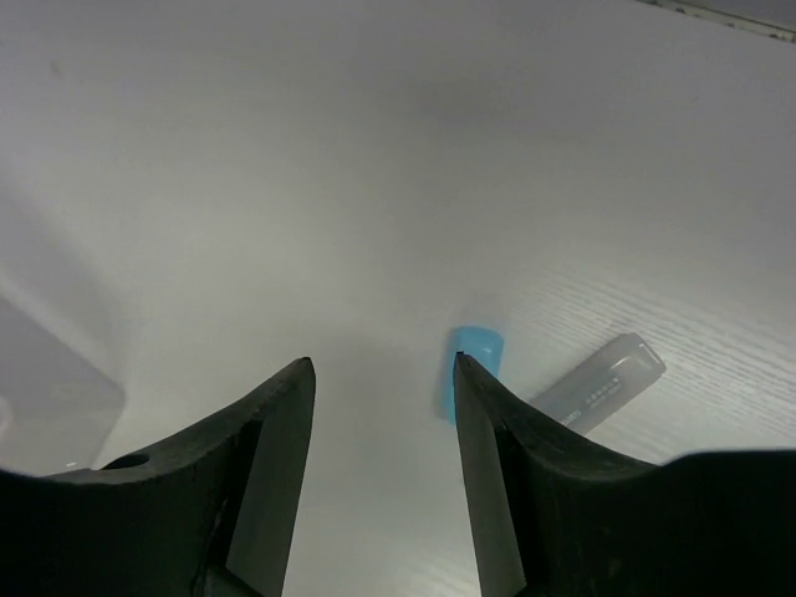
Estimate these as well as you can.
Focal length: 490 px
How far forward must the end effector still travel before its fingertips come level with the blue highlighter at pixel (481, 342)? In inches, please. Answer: That'd be 1.9 inches.
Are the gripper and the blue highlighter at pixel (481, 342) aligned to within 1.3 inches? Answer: no
